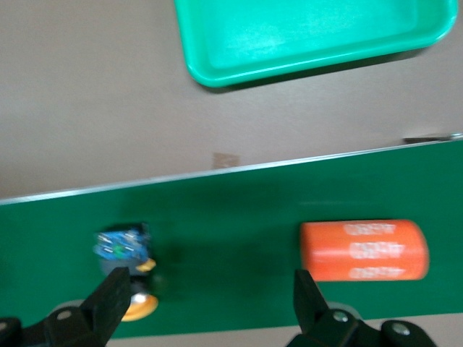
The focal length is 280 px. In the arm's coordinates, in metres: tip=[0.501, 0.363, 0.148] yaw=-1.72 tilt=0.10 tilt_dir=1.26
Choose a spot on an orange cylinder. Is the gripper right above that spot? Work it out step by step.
Orange cylinder: at (352, 249)
Spot straight below the gripper: (229, 233)
Offset right in the picture ≈ 0.097 m
Offset up in the picture ≈ -0.004 m
Picture right, in the arm's axes = (cos(yaw), sin(yaw)) = (cos(-1.72), sin(-1.72)) = (-0.149, -0.989)
Picture up, in the arm's axes = (-sin(yaw), cos(yaw)) = (0.989, -0.149)
Move = offset right * picture right + offset up * picture up = 0.097 * (-0.149, -0.989) + (-0.004) * (0.989, -0.149) = (-0.018, -0.095) m
Target = tip + move = (0.501, 0.363) + (-0.018, -0.095) = (0.483, 0.268) m
Length of the move = sqrt((-0.018)^2 + (-0.095)^2) = 0.097 m
Lined up (within 0.02 m)? 0.097 >= 0.02, so no
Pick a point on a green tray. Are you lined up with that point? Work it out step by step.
Green tray: at (236, 41)
Spot straight below the gripper: (229, 233)
Offset right in the picture ≈ 0.004 m
Offset up in the picture ≈ 0.185 m
Picture right, in the arm's axes = (cos(yaw), sin(yaw)) = (cos(-1.72), sin(-1.72)) = (-0.149, -0.989)
Picture up, in the arm's axes = (-sin(yaw), cos(yaw)) = (0.989, -0.149)
Move = offset right * picture right + offset up * picture up = 0.004 * (-0.149, -0.989) + 0.185 * (0.989, -0.149) = (0.182, -0.032) m
Target = tip + move = (0.501, 0.363) + (0.182, -0.032) = (0.683, 0.331) m
Length of the move = sqrt(0.182^2 + (-0.032)^2) = 0.185 m
Lined up (within 0.02 m)? 0.185 >= 0.02, so no
